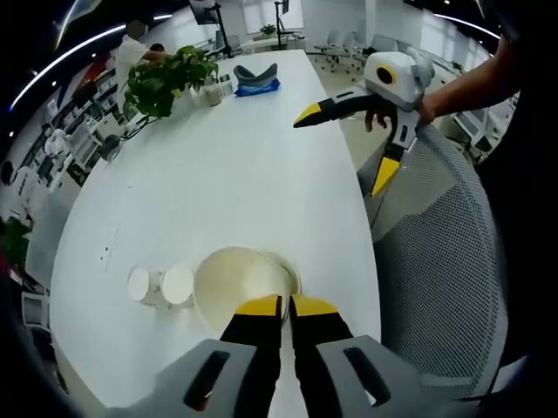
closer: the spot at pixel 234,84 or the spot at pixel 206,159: spot at pixel 206,159
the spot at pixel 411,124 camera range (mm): 173
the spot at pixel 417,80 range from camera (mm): 135
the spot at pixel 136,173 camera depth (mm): 449
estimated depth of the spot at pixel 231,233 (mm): 305
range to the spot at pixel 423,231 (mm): 254
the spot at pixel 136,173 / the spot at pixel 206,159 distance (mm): 283
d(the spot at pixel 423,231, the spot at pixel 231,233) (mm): 338
